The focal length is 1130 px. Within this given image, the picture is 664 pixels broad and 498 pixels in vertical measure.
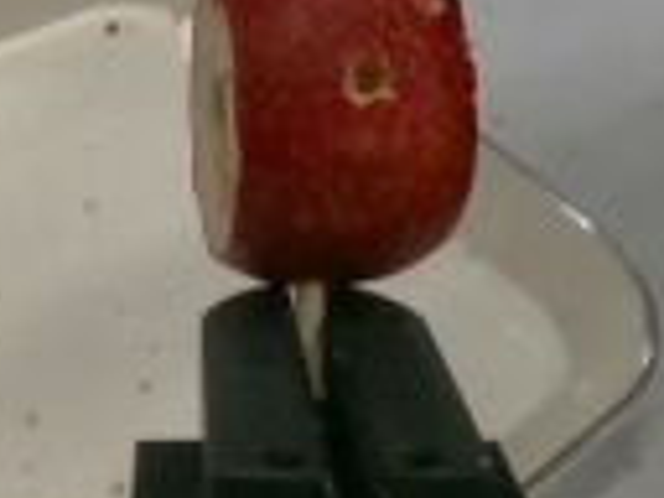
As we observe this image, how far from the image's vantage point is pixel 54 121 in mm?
221

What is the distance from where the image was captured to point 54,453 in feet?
0.556

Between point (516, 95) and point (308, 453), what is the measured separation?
0.668 ft

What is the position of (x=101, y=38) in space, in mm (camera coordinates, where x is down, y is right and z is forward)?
(-45, -50, 242)

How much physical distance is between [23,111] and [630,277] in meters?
0.119

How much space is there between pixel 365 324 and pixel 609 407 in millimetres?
109

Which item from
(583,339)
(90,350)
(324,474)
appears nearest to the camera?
(324,474)

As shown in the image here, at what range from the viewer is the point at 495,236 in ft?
0.729

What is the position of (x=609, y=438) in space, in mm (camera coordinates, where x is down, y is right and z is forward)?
(34, 48, 205)

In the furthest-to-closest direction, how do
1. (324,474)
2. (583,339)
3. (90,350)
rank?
1. (583,339)
2. (90,350)
3. (324,474)

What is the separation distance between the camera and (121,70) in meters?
0.237

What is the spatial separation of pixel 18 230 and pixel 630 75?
160 millimetres

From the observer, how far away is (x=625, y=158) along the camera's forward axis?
26.3 cm

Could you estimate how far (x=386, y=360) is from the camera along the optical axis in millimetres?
85

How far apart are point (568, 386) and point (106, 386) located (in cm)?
8.3

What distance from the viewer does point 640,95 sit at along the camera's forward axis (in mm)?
282

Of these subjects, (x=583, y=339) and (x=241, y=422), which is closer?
(x=241, y=422)

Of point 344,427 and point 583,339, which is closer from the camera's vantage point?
point 344,427

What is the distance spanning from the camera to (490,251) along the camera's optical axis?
22.3 centimetres

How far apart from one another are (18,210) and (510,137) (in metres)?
0.113

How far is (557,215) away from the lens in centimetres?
21.5

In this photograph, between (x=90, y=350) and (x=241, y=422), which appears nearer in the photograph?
(x=241, y=422)

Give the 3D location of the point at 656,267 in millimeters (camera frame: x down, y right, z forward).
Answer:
(4, 65, 240)
